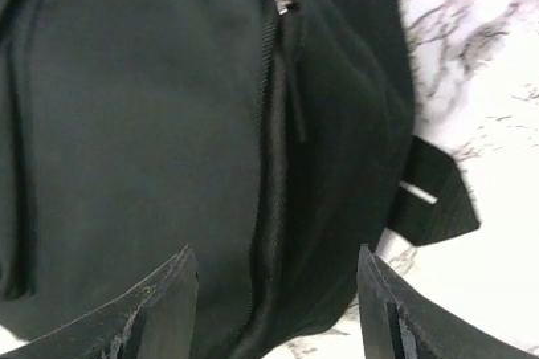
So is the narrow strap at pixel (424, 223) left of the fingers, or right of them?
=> right
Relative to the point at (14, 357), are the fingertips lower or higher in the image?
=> higher
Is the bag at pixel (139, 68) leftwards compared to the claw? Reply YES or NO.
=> YES
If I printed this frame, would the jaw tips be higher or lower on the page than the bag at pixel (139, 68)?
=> lower
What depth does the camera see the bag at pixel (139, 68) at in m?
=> approximately 0.248 m
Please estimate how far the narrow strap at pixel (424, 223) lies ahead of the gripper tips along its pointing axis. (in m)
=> approximately 0.095 m
